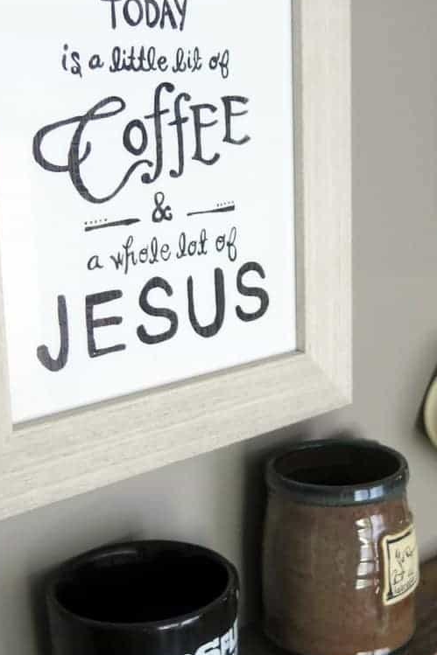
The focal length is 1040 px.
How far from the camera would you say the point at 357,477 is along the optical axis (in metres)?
0.69

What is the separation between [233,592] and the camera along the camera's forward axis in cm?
54

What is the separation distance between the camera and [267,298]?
0.63 metres

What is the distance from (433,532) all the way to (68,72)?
19.3 inches

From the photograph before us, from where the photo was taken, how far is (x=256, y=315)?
62 centimetres

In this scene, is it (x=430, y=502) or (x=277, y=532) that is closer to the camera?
(x=277, y=532)

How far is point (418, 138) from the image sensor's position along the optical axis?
749mm

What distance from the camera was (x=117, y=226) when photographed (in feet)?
1.80

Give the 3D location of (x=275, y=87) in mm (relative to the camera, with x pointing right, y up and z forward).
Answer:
(34, 142, 615)

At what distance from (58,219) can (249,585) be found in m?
0.31

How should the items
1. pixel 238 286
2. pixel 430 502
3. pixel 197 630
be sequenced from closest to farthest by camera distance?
1. pixel 197 630
2. pixel 238 286
3. pixel 430 502

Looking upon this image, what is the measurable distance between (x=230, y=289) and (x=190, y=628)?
0.20m

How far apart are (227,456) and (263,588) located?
89mm

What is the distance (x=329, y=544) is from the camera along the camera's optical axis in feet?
2.01

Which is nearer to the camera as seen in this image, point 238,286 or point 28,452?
point 28,452

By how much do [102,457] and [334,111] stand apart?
26cm

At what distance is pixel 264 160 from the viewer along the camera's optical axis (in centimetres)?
61

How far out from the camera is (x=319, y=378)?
2.15ft

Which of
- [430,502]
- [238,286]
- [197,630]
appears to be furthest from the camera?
[430,502]

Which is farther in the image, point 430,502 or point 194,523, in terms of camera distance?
point 430,502

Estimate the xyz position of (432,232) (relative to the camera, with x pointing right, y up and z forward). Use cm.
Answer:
(16, 7, 78)

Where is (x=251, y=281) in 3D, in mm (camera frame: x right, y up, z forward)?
(20, 28, 619)

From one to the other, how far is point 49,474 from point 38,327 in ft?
0.25
